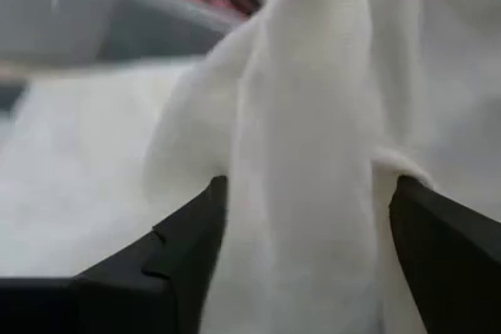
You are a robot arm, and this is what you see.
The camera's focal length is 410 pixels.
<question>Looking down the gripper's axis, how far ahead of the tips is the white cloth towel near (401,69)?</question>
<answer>1.6 centimetres.</answer>
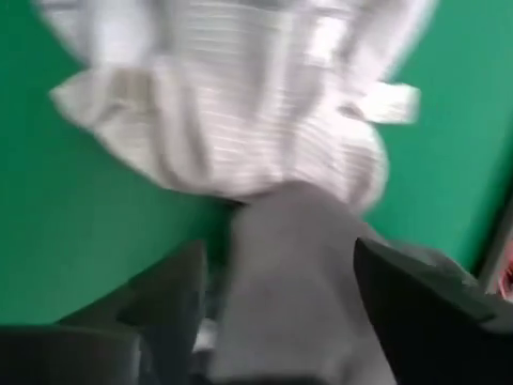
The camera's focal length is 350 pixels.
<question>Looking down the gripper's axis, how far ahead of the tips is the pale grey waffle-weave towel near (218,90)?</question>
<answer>16.3 centimetres.</answer>
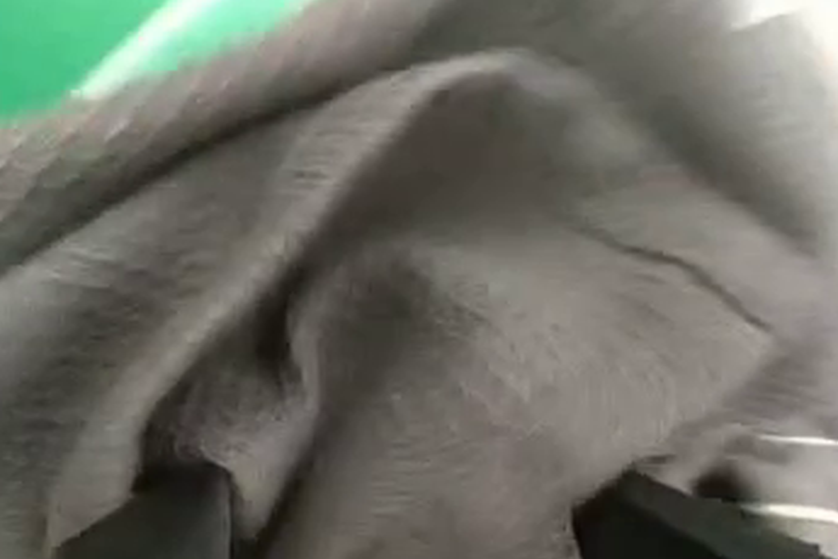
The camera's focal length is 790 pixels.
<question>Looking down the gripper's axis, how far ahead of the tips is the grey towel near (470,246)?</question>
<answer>0.6 centimetres.</answer>
